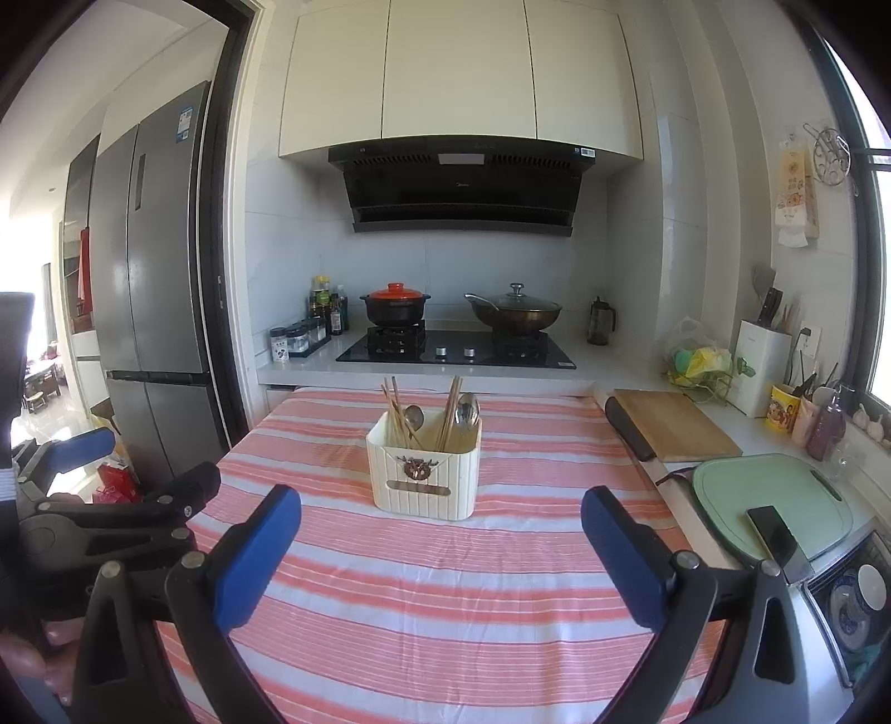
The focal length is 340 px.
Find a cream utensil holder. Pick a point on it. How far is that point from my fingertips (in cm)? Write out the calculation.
Where the fingertips would meet: pixel (442, 479), depth: about 12.9 cm
Cream utensil holder: pixel (425, 483), depth: about 47.7 cm
Forward = object depth - fingertip depth = 47.7 - 12.9 = 34.8 cm
Right of the fingertips: about -2.2 cm
Down from the fingertips: about 10.4 cm
Distance = sqrt(forward^2 + right^2 + down^2) = sqrt(34.8^2 + (-2.2)^2 + 10.4^2) = 36.4 cm
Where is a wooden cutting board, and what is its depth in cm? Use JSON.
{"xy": [675, 428], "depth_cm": 58.5}
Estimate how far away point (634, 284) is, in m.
1.036
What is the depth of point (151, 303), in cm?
87.3
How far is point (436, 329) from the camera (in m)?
1.442
